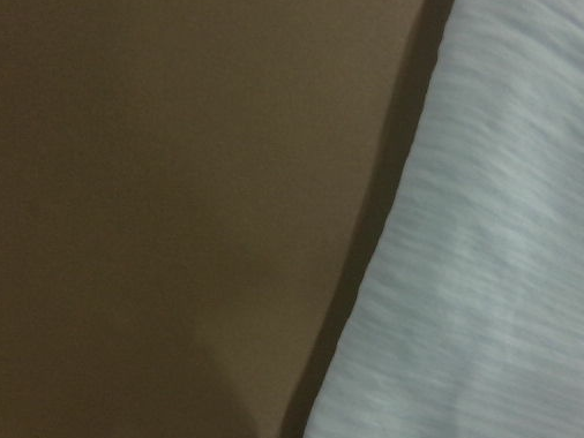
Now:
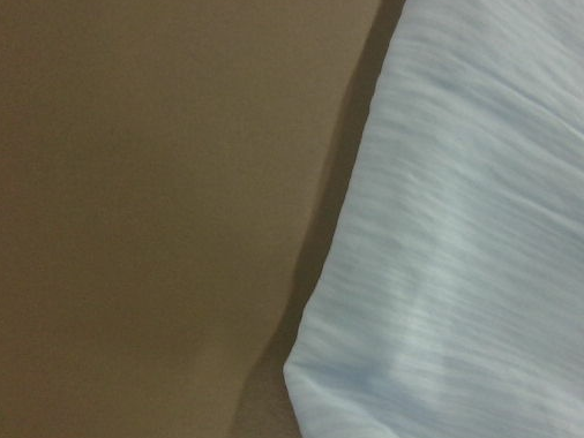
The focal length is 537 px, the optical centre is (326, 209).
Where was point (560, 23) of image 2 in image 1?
out of view
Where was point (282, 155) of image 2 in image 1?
[342, 100]
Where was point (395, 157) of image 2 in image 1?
[465, 105]
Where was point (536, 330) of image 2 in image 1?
out of view
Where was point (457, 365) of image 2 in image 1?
[528, 336]
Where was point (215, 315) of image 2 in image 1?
[269, 274]
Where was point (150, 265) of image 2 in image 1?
[200, 218]
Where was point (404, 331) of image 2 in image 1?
[473, 297]
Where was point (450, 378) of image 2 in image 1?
[521, 350]
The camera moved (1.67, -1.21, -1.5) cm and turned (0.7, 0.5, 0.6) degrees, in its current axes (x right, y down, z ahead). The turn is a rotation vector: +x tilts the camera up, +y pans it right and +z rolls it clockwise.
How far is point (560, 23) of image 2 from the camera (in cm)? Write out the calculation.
Match in image 1: out of view, so can't triangulate
Depth by eye ≈ 18.7 cm
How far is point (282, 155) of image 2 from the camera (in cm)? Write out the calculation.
Match in image 1: (342, 100)
Lens distortion: small
Corrected for the turn = (342, 100) rotated by (-0.7, -0.5, -0.6) degrees = (336, 107)
Parallax in x = 336 − 282 = 54 px
Pixels from centre = 336 − 326 = 10 px
Depth = (focal length × move right − pixels from centre × move ahead) ÷ parallax = (537 × 1.67 − 10 × (-1.5)) ÷ 54 = (896.79 − (-15)) ÷ 54 = 911.79 ÷ 54 = 16.9 cm
